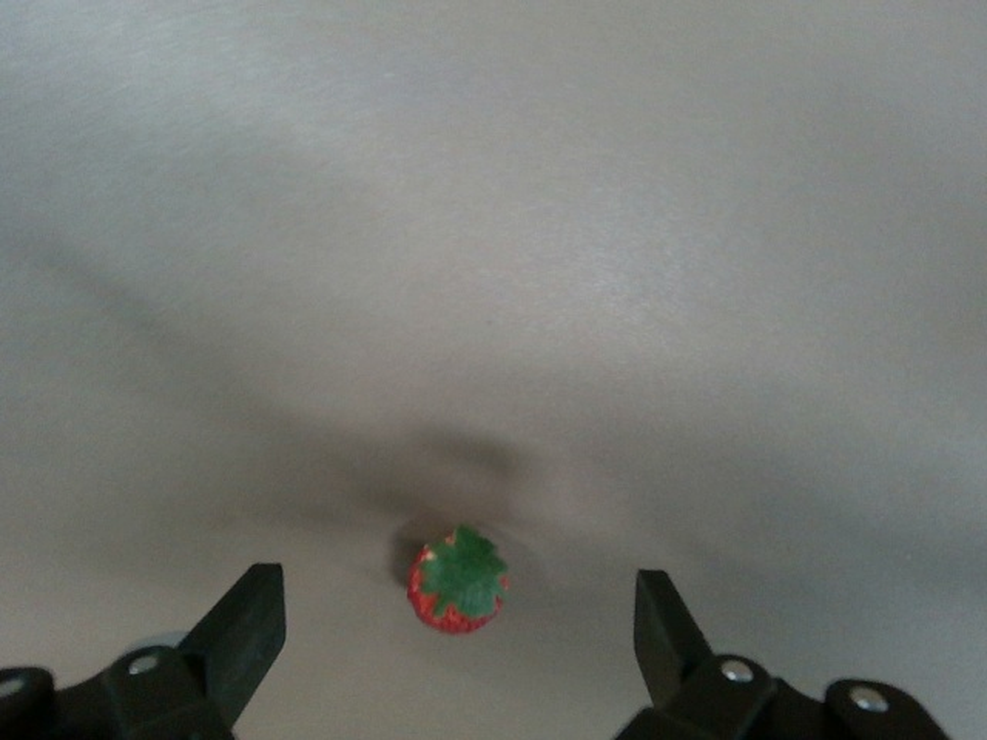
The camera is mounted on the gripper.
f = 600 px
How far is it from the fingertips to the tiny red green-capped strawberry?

15mm

